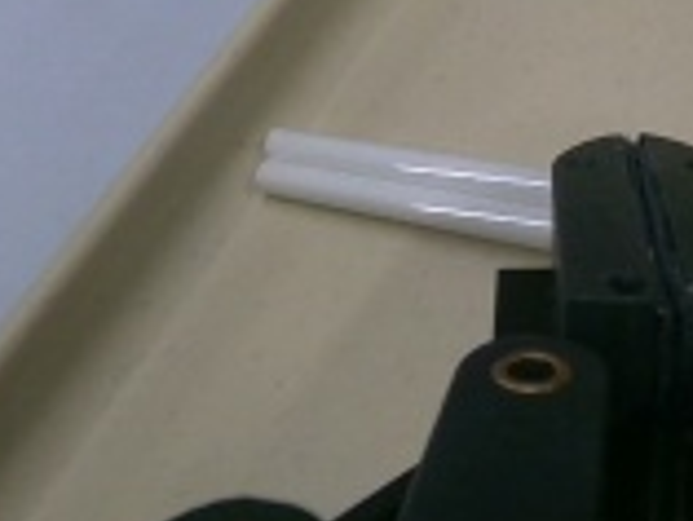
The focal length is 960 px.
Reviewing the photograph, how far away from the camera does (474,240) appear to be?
0.368 ft

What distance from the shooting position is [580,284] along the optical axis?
63 mm

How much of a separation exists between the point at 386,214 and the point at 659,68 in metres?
0.040

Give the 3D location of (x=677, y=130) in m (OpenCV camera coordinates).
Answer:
(0.041, -0.016, 0.113)

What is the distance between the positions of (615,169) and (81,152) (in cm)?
7.8

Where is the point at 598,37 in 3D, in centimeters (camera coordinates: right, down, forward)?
(3.3, -2.9, 12.0)

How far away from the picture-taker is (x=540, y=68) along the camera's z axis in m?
0.120

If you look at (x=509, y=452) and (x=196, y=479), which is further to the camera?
(x=196, y=479)

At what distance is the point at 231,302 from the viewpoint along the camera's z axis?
0.384ft

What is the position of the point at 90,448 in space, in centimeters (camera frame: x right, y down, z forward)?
(-2.7, 2.0, 11.4)

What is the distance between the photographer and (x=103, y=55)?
0.138 metres

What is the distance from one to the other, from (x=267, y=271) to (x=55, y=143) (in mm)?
37

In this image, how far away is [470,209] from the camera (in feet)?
0.362

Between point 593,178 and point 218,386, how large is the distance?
5.3 cm

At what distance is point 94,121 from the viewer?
0.134 metres

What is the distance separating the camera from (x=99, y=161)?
5.17 inches

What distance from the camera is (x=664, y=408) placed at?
2.37 inches

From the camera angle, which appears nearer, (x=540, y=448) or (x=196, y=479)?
(x=540, y=448)
